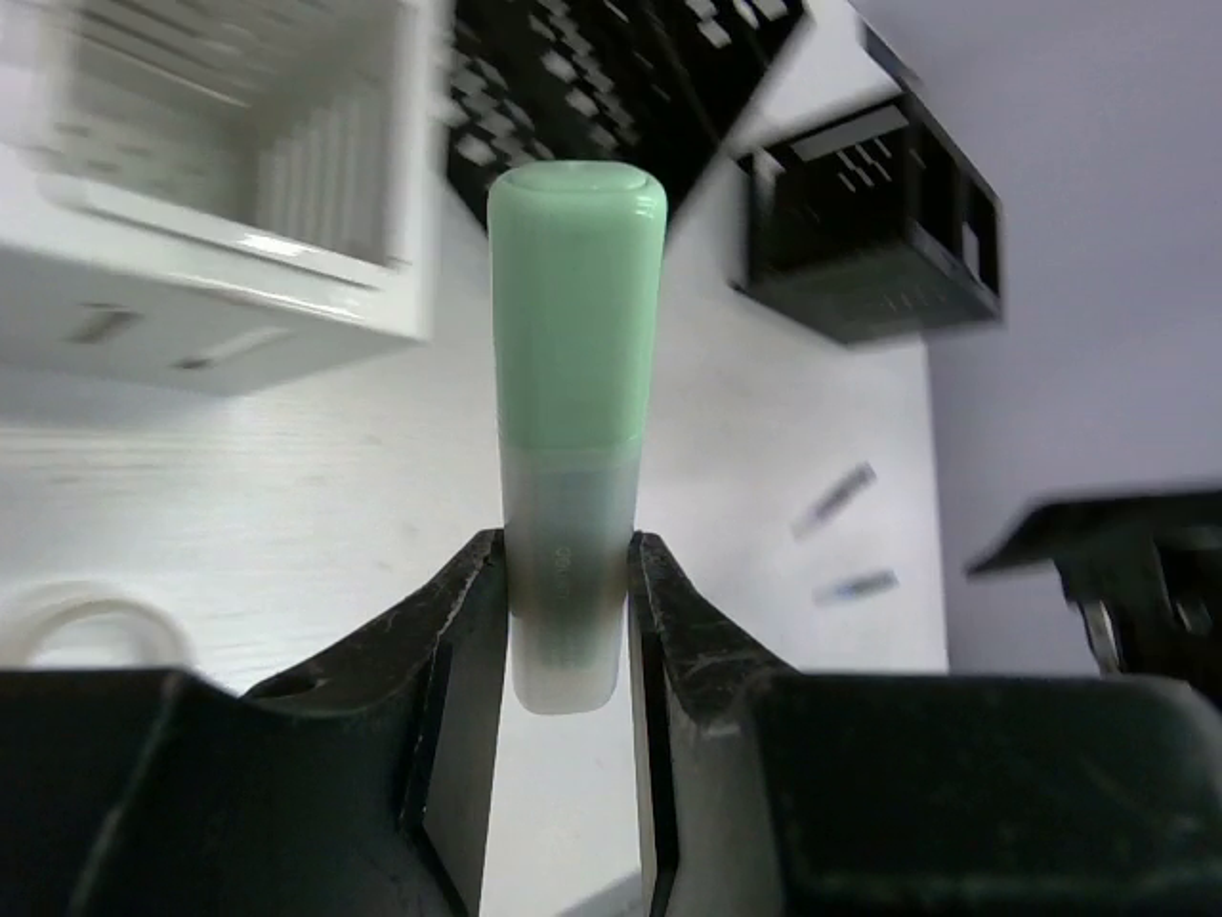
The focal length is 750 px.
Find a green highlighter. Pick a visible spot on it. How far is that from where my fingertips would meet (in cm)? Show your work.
Where the fingertips would meet: at (569, 550), depth ≈ 14.9 cm
Green highlighter: at (575, 228), depth ≈ 9.5 cm
Ahead = object depth - fingertip depth = 9.5 - 14.9 = -5.4 cm
Right of the fingertips ≈ 0.3 cm
Down from the fingertips ≈ -4.7 cm
Distance = √(ahead² + right² + down²) = √((-5.4)² + 0.3² + (-4.7)²) = 7.2 cm
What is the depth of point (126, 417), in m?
0.261
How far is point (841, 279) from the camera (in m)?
0.517
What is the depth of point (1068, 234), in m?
0.781
